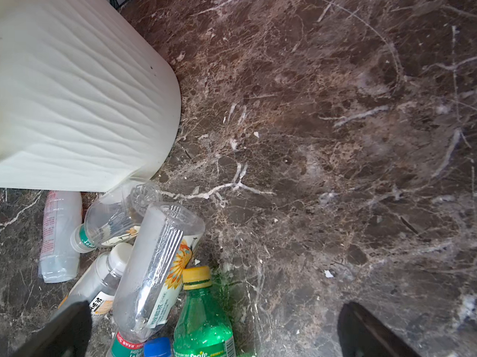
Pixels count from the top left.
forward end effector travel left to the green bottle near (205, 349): 7.6 cm
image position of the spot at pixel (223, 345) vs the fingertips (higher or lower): lower
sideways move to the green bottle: left: 0.8 cm
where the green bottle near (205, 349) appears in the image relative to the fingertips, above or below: below
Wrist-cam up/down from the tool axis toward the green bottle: down
